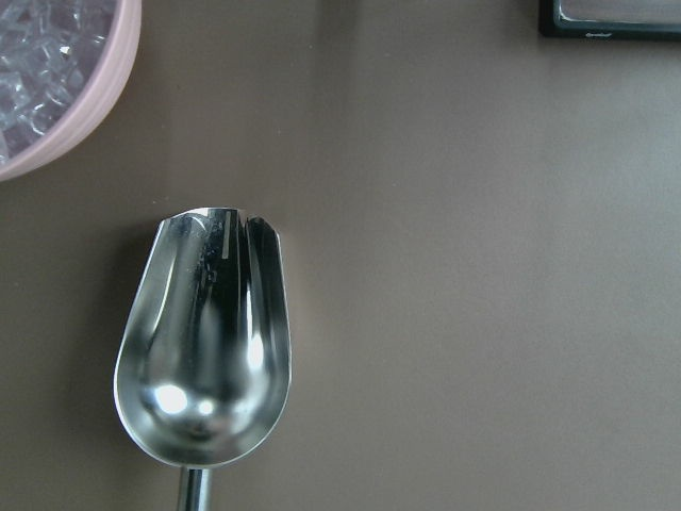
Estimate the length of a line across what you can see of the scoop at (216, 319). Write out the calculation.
Real size ≈ 15.0 cm
Edges: (180, 466), (243, 214)
Size in the image = √((243 − 180)² + (466 − 214)²) = 260 px
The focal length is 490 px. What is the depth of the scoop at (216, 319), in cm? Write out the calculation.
Distance from the camera = focal length × real size ÷ size in the image = 490 × 15.0 ÷ 260 = 28.3 cm
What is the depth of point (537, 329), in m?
0.334
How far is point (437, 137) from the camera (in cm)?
32.1
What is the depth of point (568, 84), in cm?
32.5
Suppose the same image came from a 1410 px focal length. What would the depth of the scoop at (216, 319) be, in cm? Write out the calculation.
Distance from the camera = focal length × real size ÷ size in the image = 1410 × 15.0 ÷ 260 = 81.3 cm
